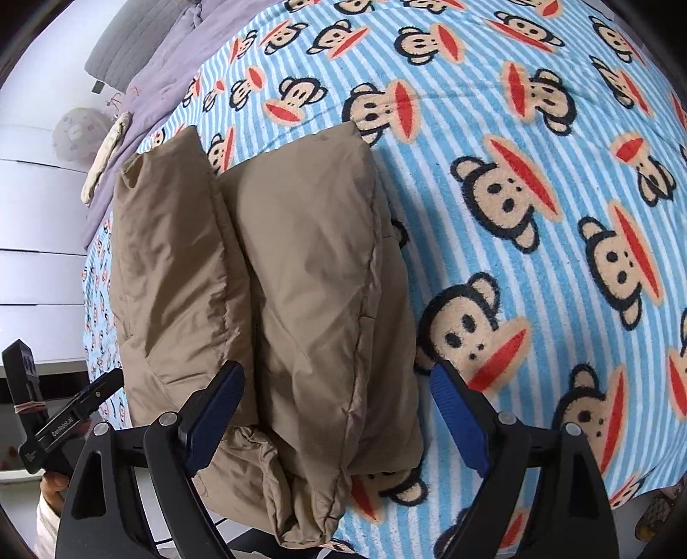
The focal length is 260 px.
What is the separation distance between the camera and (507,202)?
14.5cm

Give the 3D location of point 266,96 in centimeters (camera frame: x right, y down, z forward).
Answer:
(-8.4, -23.7, 24.6)

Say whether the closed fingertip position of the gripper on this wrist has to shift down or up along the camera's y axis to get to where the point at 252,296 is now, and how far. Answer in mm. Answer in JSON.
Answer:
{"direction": "up", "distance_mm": 35}

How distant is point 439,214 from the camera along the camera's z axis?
16.6cm

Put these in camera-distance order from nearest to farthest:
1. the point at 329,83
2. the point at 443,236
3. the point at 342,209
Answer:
the point at 342,209 → the point at 443,236 → the point at 329,83

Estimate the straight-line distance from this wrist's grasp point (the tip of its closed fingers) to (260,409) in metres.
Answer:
0.052

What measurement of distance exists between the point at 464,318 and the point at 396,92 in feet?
0.637

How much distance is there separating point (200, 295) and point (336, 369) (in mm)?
76

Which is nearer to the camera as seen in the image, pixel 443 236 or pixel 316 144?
pixel 316 144

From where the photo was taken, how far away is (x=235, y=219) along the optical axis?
128mm

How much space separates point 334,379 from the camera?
103mm

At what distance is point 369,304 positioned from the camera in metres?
0.110

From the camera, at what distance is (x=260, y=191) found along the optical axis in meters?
0.120

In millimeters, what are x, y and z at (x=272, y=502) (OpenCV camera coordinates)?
(-35, 114, 108)

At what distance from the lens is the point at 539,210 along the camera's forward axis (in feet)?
0.442

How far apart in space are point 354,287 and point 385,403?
7.2cm

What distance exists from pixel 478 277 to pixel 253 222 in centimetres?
13.7

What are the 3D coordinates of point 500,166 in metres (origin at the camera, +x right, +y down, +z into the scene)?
(0.116, -0.091, 0.145)

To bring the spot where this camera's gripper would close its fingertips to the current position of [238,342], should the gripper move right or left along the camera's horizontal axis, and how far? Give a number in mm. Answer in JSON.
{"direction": "left", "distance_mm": 49}

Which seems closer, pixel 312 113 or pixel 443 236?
pixel 443 236

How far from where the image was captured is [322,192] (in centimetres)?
10.7

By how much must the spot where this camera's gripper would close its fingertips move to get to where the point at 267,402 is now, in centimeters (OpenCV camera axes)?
(-3.9, 2.2, 0.2)

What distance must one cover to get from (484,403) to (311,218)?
0.098 m

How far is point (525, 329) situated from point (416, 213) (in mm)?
107

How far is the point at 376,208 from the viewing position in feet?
0.375

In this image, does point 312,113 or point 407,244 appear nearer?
point 407,244

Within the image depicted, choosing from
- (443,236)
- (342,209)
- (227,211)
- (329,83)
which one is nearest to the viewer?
(342,209)
